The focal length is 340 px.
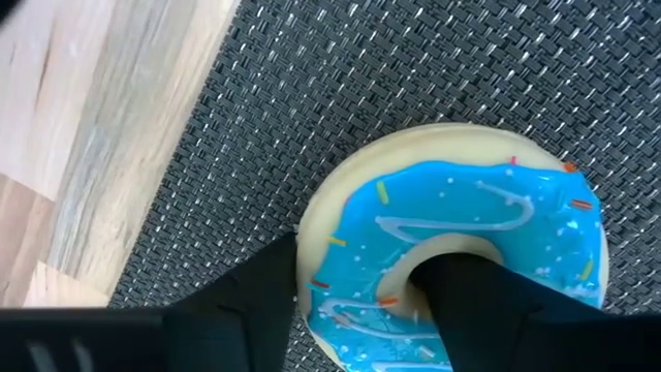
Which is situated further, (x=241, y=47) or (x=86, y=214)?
(x=86, y=214)

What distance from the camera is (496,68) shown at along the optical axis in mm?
84

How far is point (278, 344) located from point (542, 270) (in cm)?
6.4

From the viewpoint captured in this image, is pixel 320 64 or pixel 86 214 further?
pixel 86 214

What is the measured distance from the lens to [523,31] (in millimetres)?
80

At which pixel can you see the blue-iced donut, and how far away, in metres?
(413,196), 0.073 metres

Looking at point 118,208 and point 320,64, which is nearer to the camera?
point 320,64

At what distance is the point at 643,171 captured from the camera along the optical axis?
3.55 inches

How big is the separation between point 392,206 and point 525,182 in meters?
0.03

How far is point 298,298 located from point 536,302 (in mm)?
57

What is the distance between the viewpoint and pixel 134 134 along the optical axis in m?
0.10

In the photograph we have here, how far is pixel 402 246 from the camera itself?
77 millimetres

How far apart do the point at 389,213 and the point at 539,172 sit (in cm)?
3.2

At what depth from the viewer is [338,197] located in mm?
78

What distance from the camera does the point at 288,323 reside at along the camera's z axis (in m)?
0.09

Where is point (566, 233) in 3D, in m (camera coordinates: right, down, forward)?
(0.051, 0.009, 0.072)

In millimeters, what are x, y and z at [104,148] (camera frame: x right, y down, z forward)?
(-72, -13, 105)

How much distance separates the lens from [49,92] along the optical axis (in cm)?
10.0
